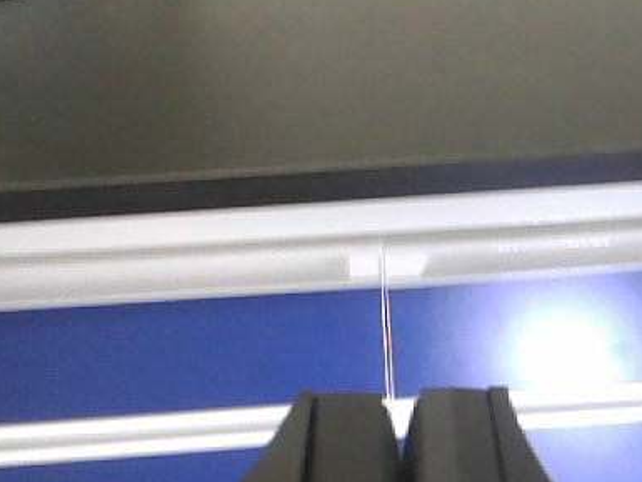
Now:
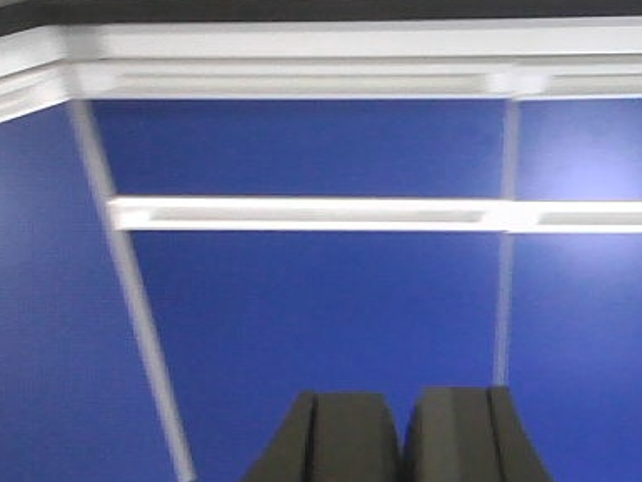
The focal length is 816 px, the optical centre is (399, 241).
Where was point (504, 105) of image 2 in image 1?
[376, 292]
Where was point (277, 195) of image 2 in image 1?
[75, 416]
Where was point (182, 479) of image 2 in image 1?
out of view
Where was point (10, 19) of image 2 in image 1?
out of view
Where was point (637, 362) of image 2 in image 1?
out of view
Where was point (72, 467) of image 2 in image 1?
out of view
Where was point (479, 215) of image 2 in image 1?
hidden
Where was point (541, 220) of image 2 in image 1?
hidden
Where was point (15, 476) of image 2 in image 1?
out of view
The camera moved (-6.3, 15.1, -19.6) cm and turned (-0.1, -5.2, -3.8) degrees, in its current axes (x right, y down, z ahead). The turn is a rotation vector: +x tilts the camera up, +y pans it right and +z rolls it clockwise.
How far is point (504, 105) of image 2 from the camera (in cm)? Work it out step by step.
Same point in image 1: (376, 292)
Lens distortion: small
Without the rotation = (376, 292) rotated by (0.1, 5.2, 3.8) degrees = (447, 291)
Parallax in y = 291 - 105 = 186 px
Pixels from centre = 291 - 241 = 50 px
Depth = (focal length × move down - pixels from centre × move ahead) / parallax = (816 × 15.1 - 50 × (-19.6)) / 186 = (12321.6 - (-980)) / 186 = 13301.6 / 186 = 71.5 cm
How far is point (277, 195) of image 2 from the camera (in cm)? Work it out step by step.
Same point in image 1: (75, 416)
Lens distortion: small
Without the rotation = (75, 416) rotated by (0.1, 5.2, 3.8) degrees = (148, 390)
Parallax in y = 390 - 195 = 195 px
Pixels from centre = 390 - 241 = 149 px
Depth = (focal length × move down - pixels from centre × move ahead) / parallax = (816 × 15.1 - 149 × (-19.6)) / 195 = (12321.6 - (-2920.4)) / 195 = 15242 / 195 = 78.2 cm
